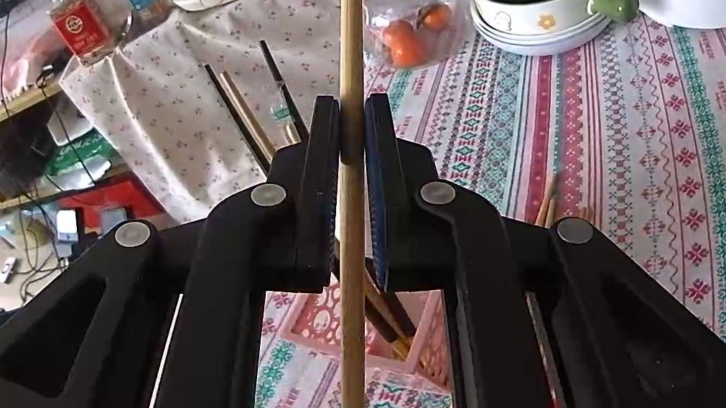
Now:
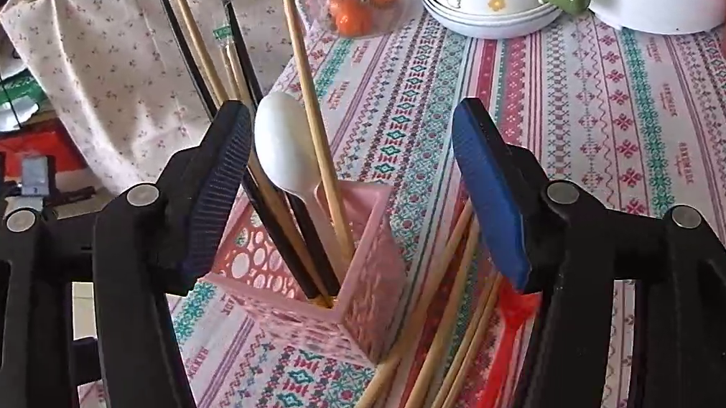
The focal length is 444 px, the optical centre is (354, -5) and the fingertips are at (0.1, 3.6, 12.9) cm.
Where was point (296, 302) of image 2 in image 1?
[372, 355]
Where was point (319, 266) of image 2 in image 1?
[394, 313]
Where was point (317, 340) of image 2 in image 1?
[397, 379]
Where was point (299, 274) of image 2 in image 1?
[376, 322]
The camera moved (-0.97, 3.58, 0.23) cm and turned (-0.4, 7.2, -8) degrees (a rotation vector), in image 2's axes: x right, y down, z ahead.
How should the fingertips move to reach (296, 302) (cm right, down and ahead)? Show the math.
Same point in image 1: (372, 355)
Lens distortion: too large to triangulate
Depth ≈ 15.0 cm
Right of the camera ≈ -2.4 cm
Down from the camera ≈ 12.7 cm
From the fingertips = (right, down, depth) − fingertips = (-2.4, 12.7, 15.0) − (0.1, 3.6, 12.9) = (-2.5, 9.1, 2.1) cm
Between the fingers? no
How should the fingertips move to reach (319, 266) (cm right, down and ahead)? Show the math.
Same point in image 1: (394, 313)
Lens distortion: too large to triangulate
Depth ≈ 20.1 cm
Right of the camera ≈ -1.8 cm
Down from the camera ≈ 14.2 cm
From the fingertips = (right, down, depth) − fingertips = (-1.8, 14.2, 20.1) − (0.1, 3.6, 12.9) = (-1.9, 10.6, 7.2) cm
Between the fingers? no
